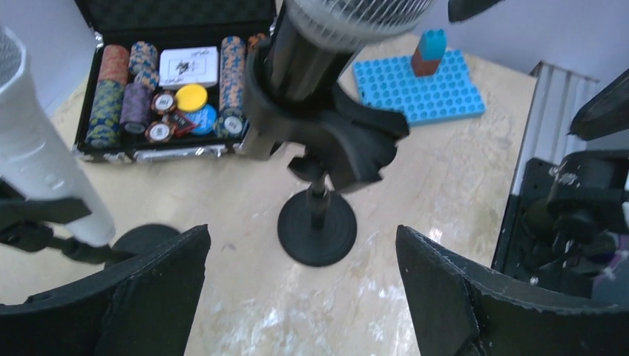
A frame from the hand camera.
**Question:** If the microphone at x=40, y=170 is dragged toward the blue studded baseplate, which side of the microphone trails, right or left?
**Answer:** left

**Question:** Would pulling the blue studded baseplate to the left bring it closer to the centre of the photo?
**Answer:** yes

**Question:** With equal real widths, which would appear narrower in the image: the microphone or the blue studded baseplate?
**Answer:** the blue studded baseplate

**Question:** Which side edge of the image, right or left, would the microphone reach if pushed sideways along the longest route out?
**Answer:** right

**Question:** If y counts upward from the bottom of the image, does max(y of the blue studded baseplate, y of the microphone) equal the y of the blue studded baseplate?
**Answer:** yes

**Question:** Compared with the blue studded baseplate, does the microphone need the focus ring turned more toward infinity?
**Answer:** no

